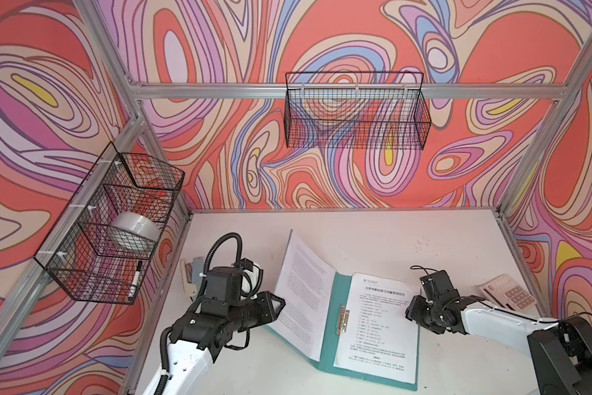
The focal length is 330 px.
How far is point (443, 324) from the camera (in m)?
0.713
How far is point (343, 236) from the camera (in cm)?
126.4
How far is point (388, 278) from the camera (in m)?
1.046
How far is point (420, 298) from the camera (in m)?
0.863
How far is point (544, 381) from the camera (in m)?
0.482
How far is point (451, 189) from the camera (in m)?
1.228
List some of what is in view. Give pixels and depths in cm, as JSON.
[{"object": "white tape roll", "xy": [143, 225], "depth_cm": 77.2}]
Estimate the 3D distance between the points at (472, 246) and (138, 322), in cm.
108.2
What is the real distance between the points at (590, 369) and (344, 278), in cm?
65.3
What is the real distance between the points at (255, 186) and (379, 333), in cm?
66.9
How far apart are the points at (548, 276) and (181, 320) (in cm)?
104.4
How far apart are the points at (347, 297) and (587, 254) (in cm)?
64.6
